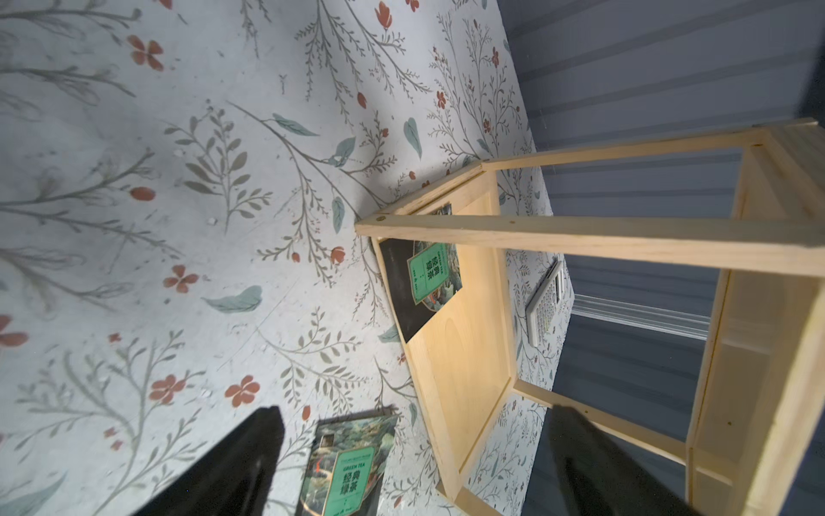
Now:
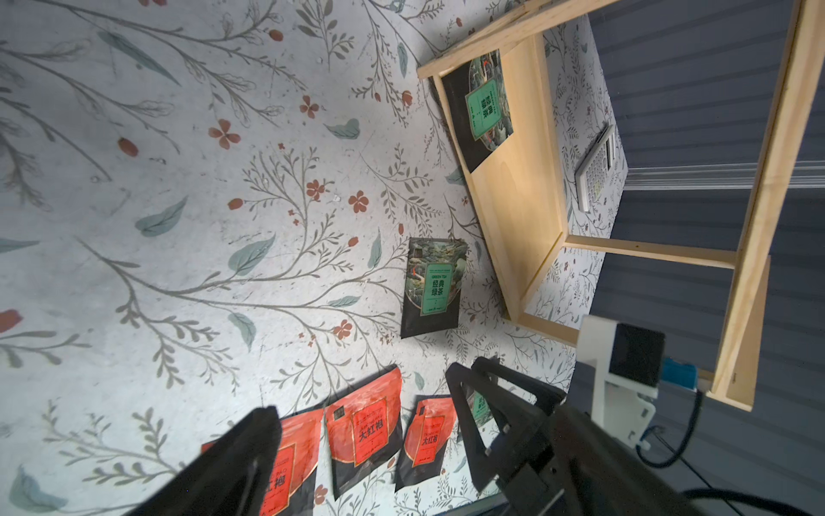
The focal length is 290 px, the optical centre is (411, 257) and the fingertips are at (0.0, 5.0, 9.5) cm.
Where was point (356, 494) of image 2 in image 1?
out of view
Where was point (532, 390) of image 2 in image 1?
out of view
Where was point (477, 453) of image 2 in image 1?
out of view
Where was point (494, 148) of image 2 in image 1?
[438, 308]
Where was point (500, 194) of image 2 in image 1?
[442, 353]
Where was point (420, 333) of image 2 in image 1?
out of view
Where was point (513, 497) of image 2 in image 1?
out of view
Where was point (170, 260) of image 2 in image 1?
out of view
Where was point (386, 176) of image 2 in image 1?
[293, 350]
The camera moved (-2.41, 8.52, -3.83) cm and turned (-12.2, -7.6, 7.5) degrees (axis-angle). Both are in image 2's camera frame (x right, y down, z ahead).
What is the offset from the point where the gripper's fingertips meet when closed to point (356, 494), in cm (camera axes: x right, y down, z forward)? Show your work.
In image 1: out of view, so can't triangulate
Estimated depth ≈ 27.0 cm
Right of the camera ≈ -5.1 cm
Down from the camera ≈ 20.7 cm
From the fingertips = (right, down, depth) − fingertips = (-5.1, 20.7, 27.0) − (0.0, 5.0, 9.5) = (-5.1, 15.7, 17.5) cm
Between the fingers? no
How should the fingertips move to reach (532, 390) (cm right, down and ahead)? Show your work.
In image 1: out of view, so can't triangulate
Estimated depth ≈ 25.3 cm
Right of the camera ≈ 10.6 cm
Down from the camera ≈ 10.9 cm
From the fingertips = (right, down, depth) − fingertips = (10.6, 10.9, 25.3) − (0.0, 5.0, 9.5) = (10.6, 5.9, 15.8) cm
Between the fingers? no
